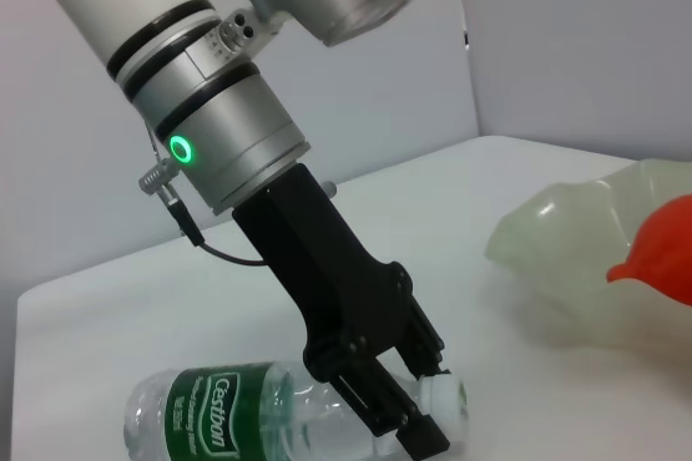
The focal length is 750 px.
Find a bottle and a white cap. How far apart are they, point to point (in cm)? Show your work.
Bottle: pixel (256, 420), depth ≈ 37.2 cm
White cap: pixel (442, 399), depth ≈ 37.8 cm
Difference across the image ≈ 9.3 cm
Depth difference = 37.8 - 37.2 = 0.6 cm
Distance = sqrt(difference across the image^2 + depth difference^2) = sqrt(9.3^2 + 0.6^2) = 9.3 cm
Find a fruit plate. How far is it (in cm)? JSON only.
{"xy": [561, 242], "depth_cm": 53.2}
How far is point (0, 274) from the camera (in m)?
0.81
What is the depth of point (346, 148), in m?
0.93
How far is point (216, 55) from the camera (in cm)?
32.0
